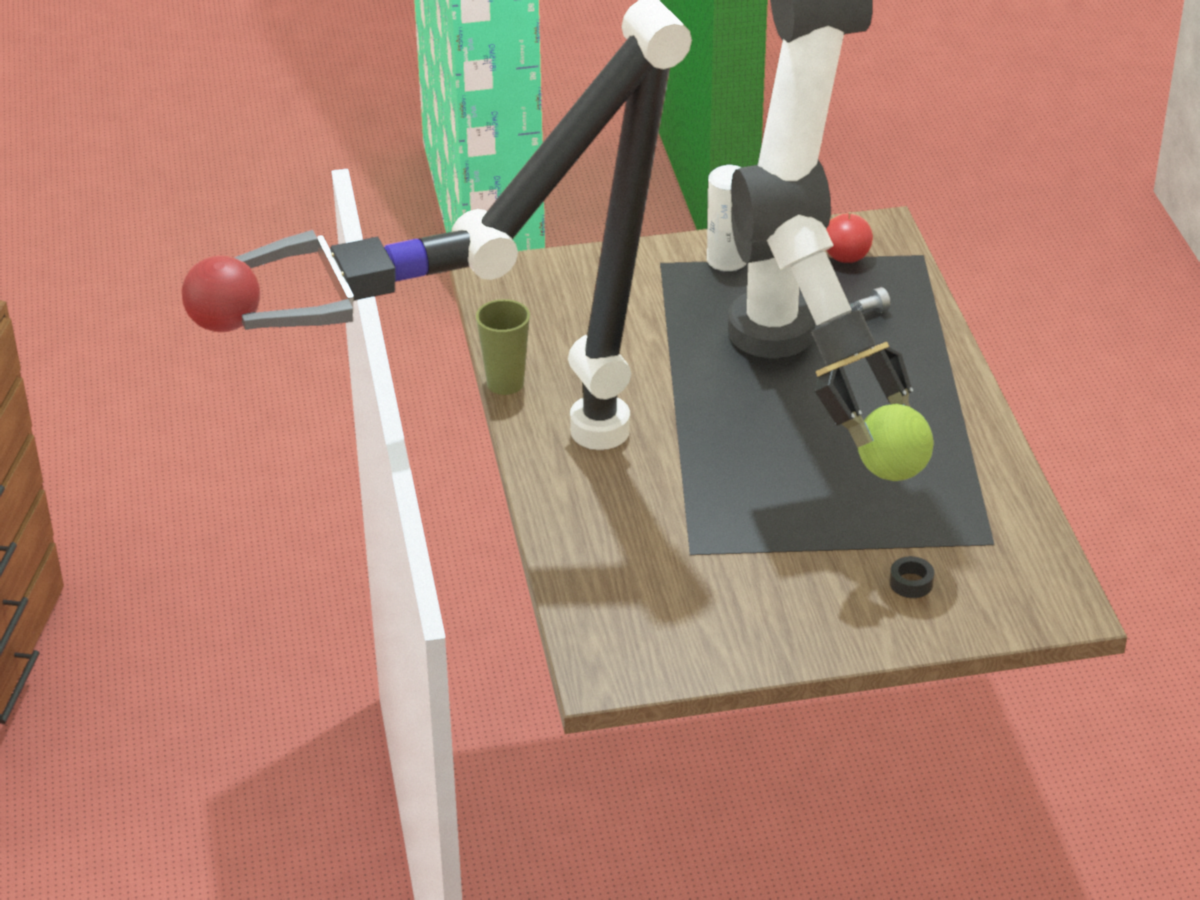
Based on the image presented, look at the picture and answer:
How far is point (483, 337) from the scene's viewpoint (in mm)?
2971

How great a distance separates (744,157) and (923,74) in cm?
78.9

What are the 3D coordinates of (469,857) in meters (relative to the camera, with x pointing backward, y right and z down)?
(-3.503, -0.184, 0.575)

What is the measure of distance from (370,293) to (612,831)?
46.38 inches

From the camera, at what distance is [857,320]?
2.713 m

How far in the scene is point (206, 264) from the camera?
2.573 m

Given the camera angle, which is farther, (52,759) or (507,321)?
(52,759)

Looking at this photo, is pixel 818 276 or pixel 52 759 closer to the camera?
pixel 818 276

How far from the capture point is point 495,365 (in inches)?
117.79

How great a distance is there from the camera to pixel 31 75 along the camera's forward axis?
5138 millimetres

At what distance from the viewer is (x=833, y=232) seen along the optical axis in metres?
3.196

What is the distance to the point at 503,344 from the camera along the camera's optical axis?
296.5 cm

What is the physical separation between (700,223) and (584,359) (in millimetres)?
1794

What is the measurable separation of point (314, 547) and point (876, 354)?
1488 millimetres

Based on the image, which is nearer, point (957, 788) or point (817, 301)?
point (817, 301)

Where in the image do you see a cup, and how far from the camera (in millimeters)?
[504, 344], 2965 millimeters

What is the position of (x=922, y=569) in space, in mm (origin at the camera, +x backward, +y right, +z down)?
(-2760, 358, 133)

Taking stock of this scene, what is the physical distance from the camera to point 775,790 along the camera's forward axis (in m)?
3.596
